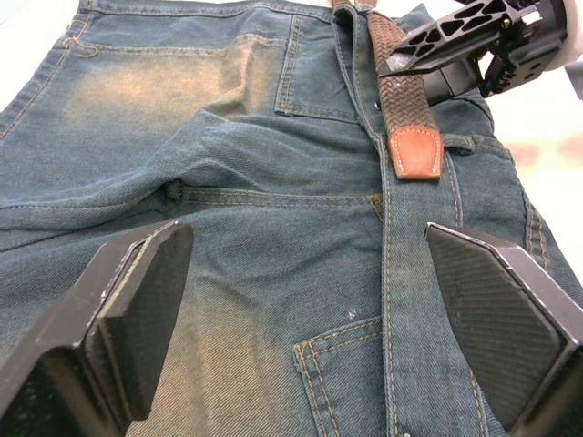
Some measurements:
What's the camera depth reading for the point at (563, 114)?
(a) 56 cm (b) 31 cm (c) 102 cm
b
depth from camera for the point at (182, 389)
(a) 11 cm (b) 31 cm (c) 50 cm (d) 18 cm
d
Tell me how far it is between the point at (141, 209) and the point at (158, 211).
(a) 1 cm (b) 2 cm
a
